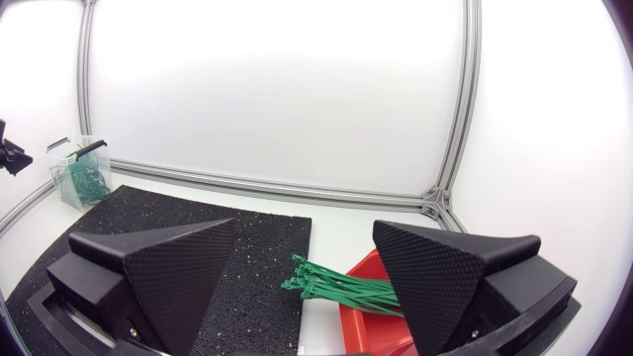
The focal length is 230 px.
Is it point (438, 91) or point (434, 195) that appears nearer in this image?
point (438, 91)

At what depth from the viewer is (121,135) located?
2.027 feet

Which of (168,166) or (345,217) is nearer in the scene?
(345,217)

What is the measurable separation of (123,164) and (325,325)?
811mm

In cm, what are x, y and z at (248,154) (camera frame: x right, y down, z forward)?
(-16.1, -3.3, 60.6)

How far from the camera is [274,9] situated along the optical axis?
449 mm

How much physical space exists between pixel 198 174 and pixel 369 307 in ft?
1.88

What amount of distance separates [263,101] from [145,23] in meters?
0.50

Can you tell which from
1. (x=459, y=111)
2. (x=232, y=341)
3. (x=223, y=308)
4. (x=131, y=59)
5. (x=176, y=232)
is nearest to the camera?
(x=176, y=232)

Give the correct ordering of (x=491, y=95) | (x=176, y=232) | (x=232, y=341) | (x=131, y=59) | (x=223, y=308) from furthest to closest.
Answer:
(x=131, y=59)
(x=491, y=95)
(x=223, y=308)
(x=232, y=341)
(x=176, y=232)

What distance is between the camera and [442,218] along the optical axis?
517 millimetres

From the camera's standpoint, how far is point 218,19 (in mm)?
462

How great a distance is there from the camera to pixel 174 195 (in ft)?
1.81

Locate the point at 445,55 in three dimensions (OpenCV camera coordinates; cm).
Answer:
(35.9, -28.8, 45.1)

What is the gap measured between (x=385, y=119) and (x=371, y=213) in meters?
0.25

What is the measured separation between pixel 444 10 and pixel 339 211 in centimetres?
61.9

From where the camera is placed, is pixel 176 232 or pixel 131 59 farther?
pixel 131 59

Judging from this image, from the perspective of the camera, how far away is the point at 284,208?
0.57 meters

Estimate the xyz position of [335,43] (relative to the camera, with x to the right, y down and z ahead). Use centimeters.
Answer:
(6.8, -29.5, 47.6)

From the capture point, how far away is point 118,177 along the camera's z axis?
1.930 ft

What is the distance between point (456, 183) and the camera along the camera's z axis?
1.706 feet

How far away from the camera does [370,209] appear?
0.59 m

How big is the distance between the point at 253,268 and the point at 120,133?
72.0cm
